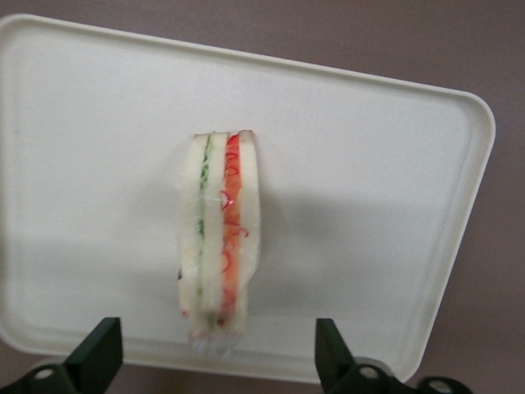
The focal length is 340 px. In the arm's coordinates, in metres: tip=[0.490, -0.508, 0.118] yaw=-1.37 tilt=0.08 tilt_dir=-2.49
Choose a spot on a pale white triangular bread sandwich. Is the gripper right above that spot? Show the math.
Pale white triangular bread sandwich: at (219, 238)
Where the gripper would land: (223, 293)
Error right in the image ≈ -0.002 m
Error up in the image ≈ 0.029 m
Image right, in the arm's axes = (cos(yaw), sin(yaw)) = (cos(-1.37), sin(-1.37)) = (0.199, -0.980)
Image up, in the arm's axes = (-sin(yaw), cos(yaw)) = (0.980, 0.199)
Move = error right · image right + error up · image up = -0.002 · (0.199, -0.980) + 0.029 · (0.980, 0.199) = (0.028, 0.008) m
Goal = tip + move = (0.490, -0.508) + (0.028, 0.008) = (0.518, -0.500) m
Length of the move = √(0.028² + 0.008²) = 0.029 m
Lined up (within 0.02 m)? 0.029 ≥ 0.02, so no
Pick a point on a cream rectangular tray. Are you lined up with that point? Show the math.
Cream rectangular tray: at (384, 175)
Where the gripper would land: (223, 293)
Error right in the image ≈ 0.128 m
Error up in the image ≈ 0.054 m
Image right, in the arm's axes = (cos(yaw), sin(yaw)) = (cos(-1.37), sin(-1.37)) = (0.199, -0.980)
Image up, in the arm's axes = (-sin(yaw), cos(yaw)) = (0.980, 0.199)
Move = error right · image right + error up · image up = 0.128 · (0.199, -0.980) + 0.054 · (0.980, 0.199) = (0.078, -0.115) m
Goal = tip + move = (0.490, -0.508) + (0.078, -0.115) = (0.568, -0.623) m
Length of the move = √(0.078² + (-0.115)²) = 0.139 m
Lined up (within 0.02 m)? 0.139 ≥ 0.02, so no
